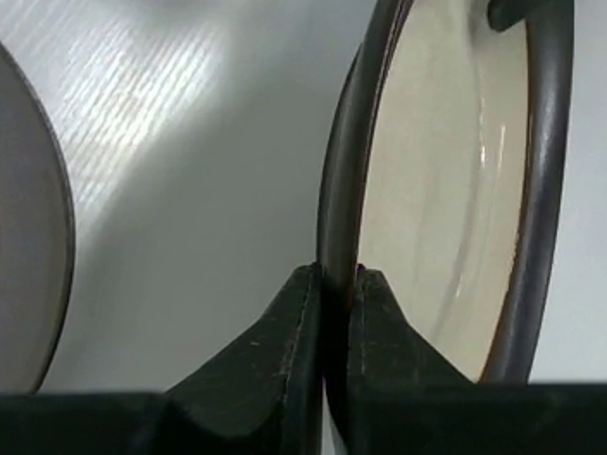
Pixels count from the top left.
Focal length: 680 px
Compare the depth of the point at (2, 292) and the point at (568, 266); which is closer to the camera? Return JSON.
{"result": "point at (2, 292)"}
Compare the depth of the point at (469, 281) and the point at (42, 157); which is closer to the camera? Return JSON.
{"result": "point at (469, 281)"}
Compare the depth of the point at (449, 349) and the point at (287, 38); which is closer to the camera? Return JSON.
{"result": "point at (449, 349)"}
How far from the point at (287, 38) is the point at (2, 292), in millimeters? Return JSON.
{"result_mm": 163}
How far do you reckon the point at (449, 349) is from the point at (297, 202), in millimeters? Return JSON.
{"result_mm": 130}
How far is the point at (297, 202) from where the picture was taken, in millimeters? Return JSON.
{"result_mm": 315}
